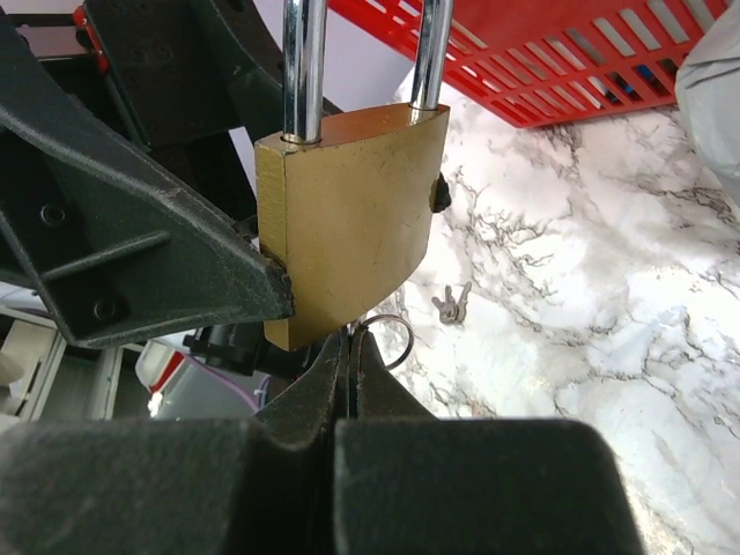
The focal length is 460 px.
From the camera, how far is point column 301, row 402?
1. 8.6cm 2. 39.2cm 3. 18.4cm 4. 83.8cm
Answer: 1. 8.6cm
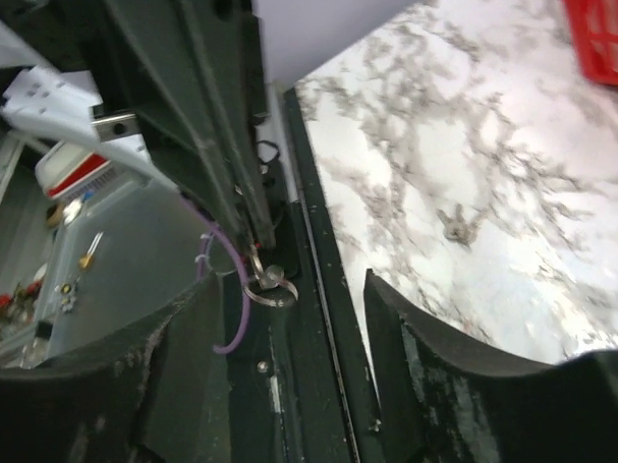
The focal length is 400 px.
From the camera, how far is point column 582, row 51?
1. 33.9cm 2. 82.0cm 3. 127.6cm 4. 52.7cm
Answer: 1. 33.9cm
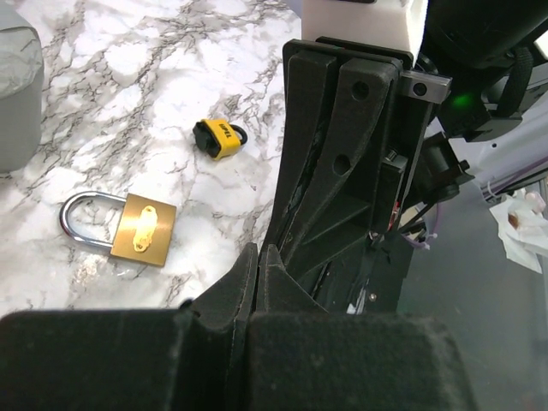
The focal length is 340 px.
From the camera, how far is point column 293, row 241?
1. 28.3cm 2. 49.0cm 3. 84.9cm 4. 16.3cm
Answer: 4. 16.3cm
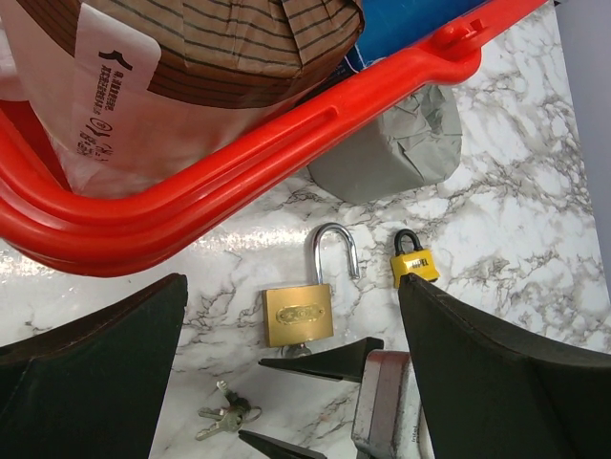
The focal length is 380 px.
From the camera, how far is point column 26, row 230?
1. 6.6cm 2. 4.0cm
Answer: 1. 6.6cm
